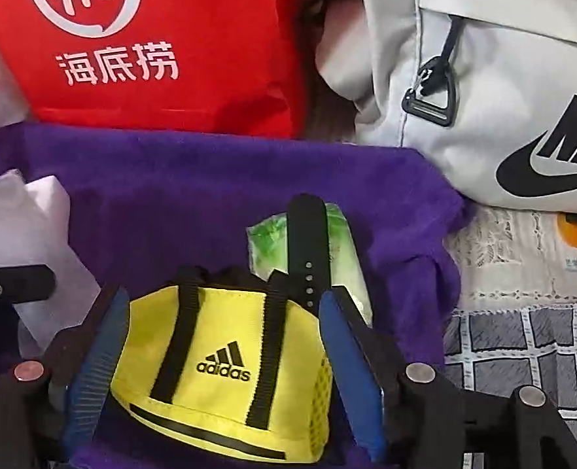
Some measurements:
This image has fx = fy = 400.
Prompt: What's the distance to pixel (36, 248) from the camera position?
A: 0.197 meters B: 0.314 meters C: 0.501 meters D: 0.123 meters
Response: A

Prompt: Guess how far pixel (383, 32) is from the lens.
A: 0.096 meters B: 0.451 meters C: 0.208 meters
Response: C

Prompt: Please compute the straight-line distance between pixel (434, 88) and pixel (383, 32).
A: 0.044 meters B: 0.073 meters
Response: A

Prompt: Distance of pixel (434, 88) from the lens?
A: 0.211 meters B: 0.071 meters C: 0.122 meters D: 0.041 meters
Response: A

Prompt: Work out how far pixel (487, 350) is from pixel (430, 1).
A: 0.019 meters B: 0.040 meters C: 0.189 meters D: 0.087 meters
Response: C

Prompt: Let me know the depth of pixel (430, 1).
A: 0.033 meters B: 0.183 meters C: 0.104 meters D: 0.059 meters
Response: B

